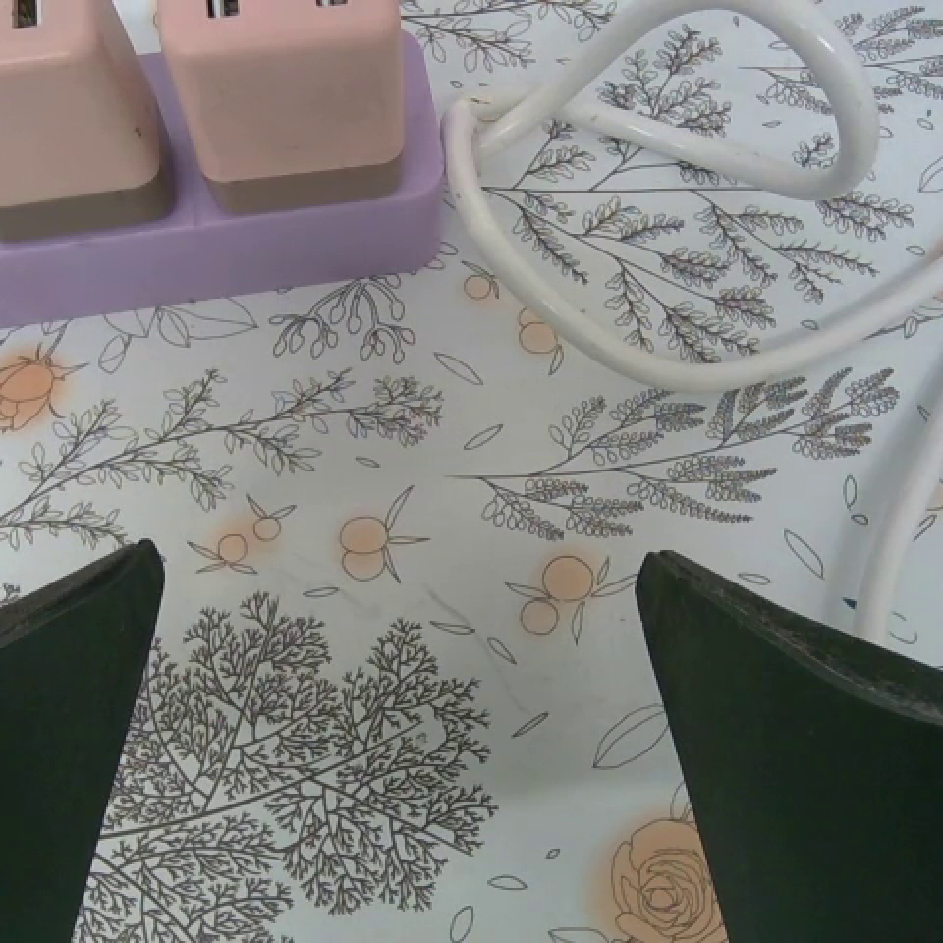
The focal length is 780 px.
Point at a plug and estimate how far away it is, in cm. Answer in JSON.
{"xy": [289, 87], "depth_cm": 13.3}
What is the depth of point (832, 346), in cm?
18.8
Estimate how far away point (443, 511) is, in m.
0.181
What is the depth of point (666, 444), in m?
0.186
